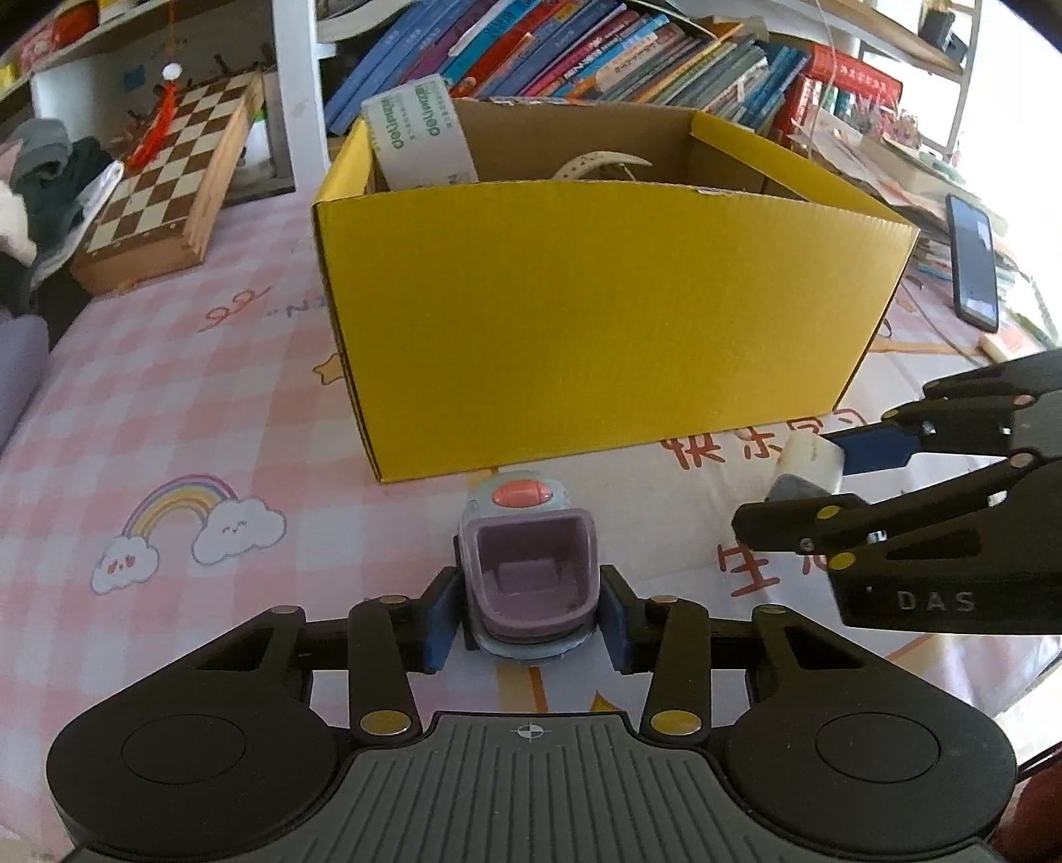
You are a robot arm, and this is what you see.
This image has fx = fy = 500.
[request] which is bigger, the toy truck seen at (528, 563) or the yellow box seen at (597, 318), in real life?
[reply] yellow box
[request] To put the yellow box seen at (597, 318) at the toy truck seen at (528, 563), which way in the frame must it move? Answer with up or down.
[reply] down
